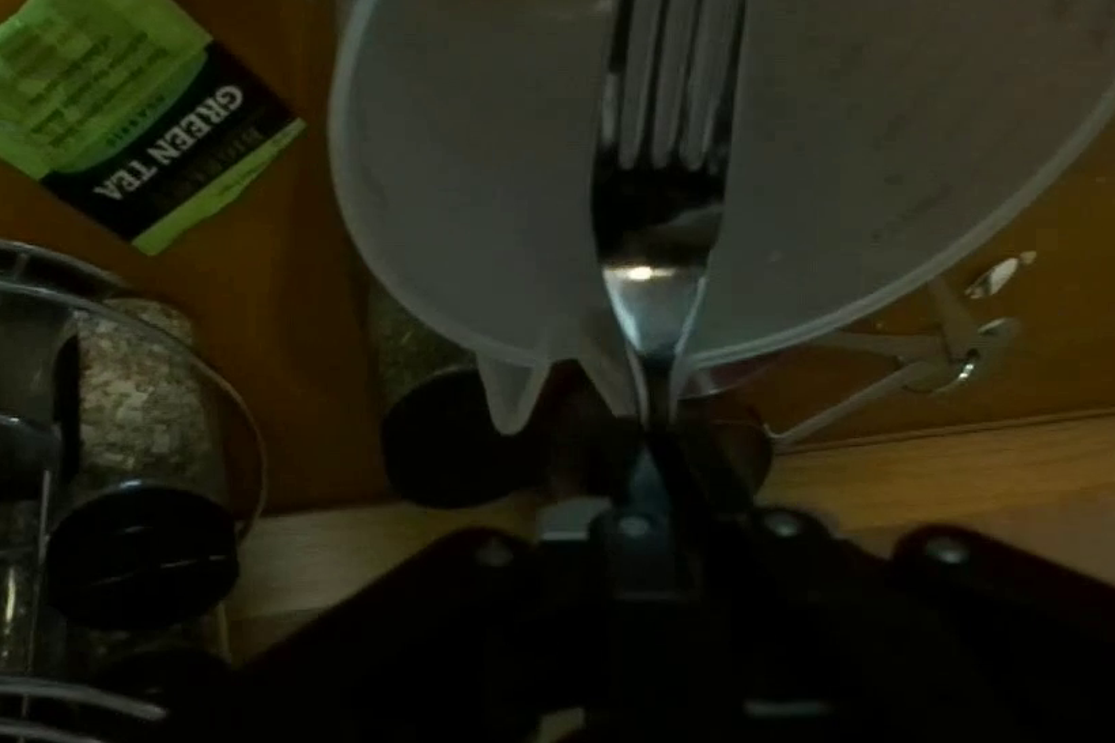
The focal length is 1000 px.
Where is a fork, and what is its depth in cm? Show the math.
Location: (654, 196)
Opposite edges: (596, 154), (727, 170)
Span in the image = √((727 − 596)² + (170 − 154)²) = 132 px
Physical span ≈ 2.1 cm
Depth = focal length × physical span ÷ span in the image = 1000 × 2.1 ÷ 132 = 15.9 cm
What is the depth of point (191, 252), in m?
0.316
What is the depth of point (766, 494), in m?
0.465
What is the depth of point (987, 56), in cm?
18.2
